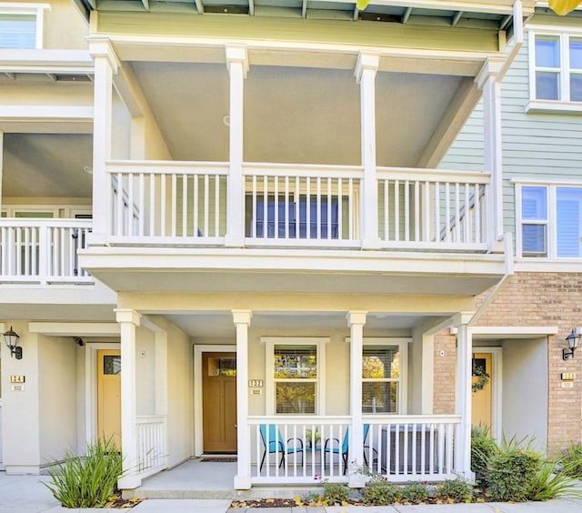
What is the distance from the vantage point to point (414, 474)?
234 inches

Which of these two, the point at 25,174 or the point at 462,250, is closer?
the point at 462,250

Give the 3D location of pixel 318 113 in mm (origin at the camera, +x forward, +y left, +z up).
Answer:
(6973, -409, 2113)

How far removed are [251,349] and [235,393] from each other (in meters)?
1.14

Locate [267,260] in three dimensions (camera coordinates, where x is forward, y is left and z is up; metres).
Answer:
(5.34, 0.26, -0.05)

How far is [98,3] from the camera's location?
212 inches

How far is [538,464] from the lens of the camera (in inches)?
230

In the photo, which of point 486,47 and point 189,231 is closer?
point 486,47

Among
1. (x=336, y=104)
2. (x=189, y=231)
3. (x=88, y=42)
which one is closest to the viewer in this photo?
(x=88, y=42)

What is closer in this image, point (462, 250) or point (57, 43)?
point (462, 250)

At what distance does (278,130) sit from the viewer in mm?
7438

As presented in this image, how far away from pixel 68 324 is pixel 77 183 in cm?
284

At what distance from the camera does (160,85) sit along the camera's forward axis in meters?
6.33

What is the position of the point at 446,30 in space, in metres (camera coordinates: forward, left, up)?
(5.66, -1.86, 2.71)

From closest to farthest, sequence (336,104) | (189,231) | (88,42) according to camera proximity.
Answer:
(88,42) < (336,104) < (189,231)

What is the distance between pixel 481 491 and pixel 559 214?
5297 millimetres

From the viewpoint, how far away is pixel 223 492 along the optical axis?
5.79m

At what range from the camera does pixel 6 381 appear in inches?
295

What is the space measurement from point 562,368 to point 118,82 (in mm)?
8355

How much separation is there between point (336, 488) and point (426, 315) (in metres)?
2.45

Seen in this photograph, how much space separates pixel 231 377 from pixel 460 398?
440cm

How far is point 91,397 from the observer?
28.6 feet

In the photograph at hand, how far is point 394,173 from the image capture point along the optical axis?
18.4 ft
